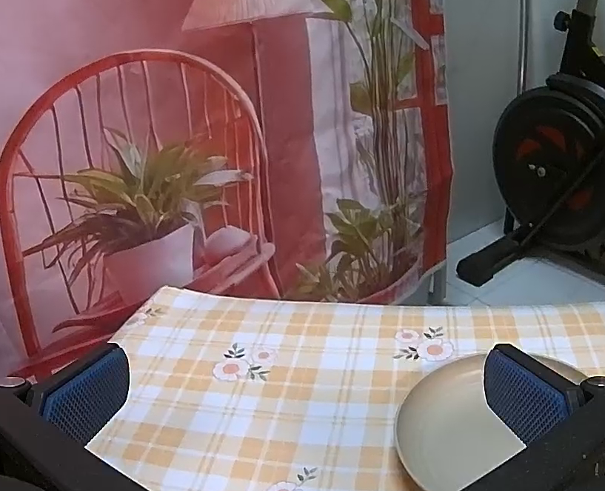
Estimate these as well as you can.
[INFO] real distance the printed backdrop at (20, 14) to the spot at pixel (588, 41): 1274 millimeters
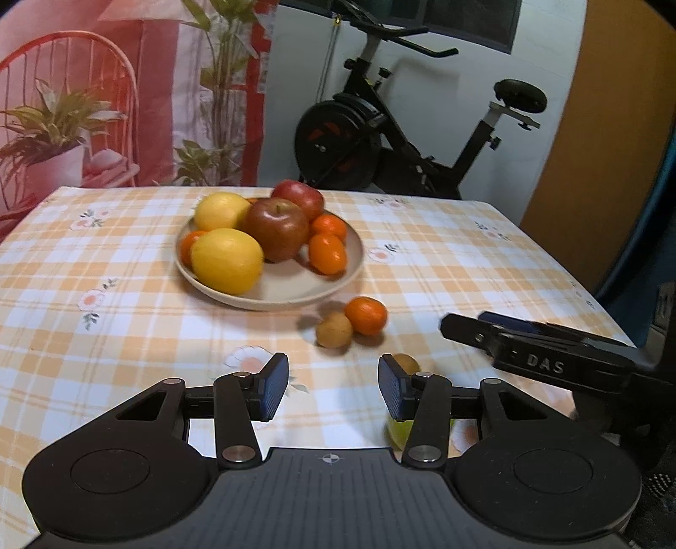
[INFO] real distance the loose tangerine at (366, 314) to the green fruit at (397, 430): 98 millimeters
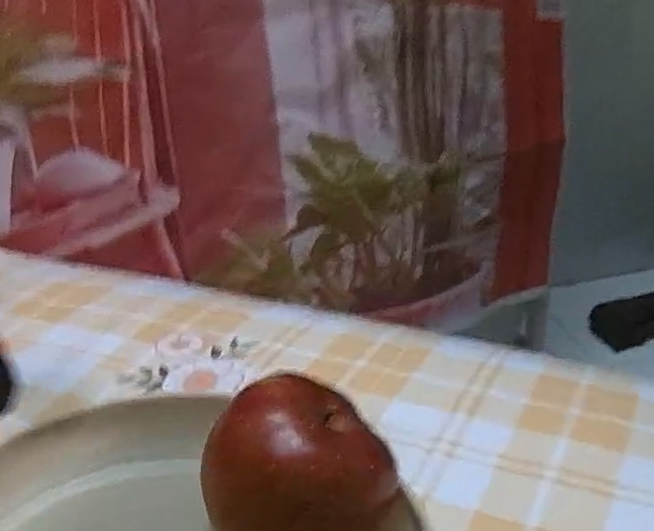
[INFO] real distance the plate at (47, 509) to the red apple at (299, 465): 123 millimeters
